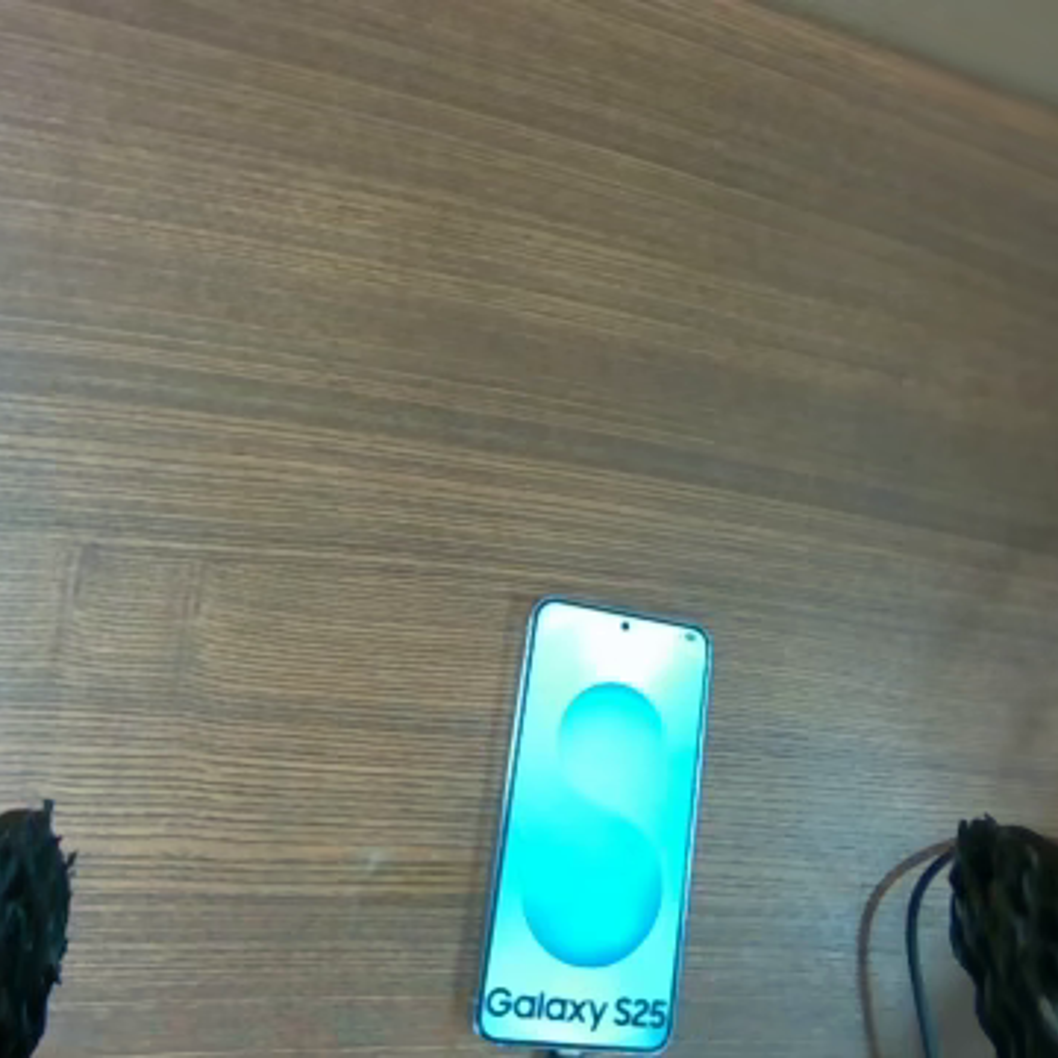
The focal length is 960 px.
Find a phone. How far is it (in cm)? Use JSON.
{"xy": [580, 968], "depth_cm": 31.5}
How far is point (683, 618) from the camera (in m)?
0.362
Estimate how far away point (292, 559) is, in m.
0.320
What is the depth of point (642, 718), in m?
0.339
